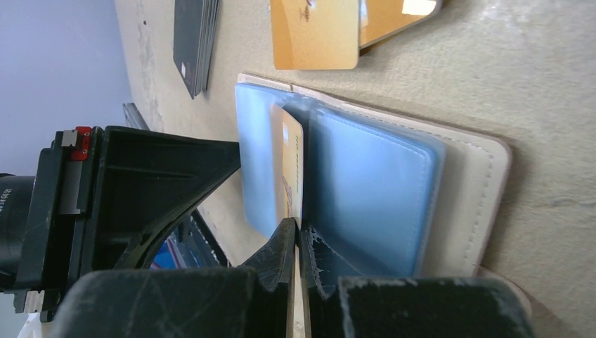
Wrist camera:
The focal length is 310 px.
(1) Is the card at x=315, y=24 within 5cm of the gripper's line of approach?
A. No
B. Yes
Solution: A.
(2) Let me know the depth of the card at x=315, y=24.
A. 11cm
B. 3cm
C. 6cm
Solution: A.
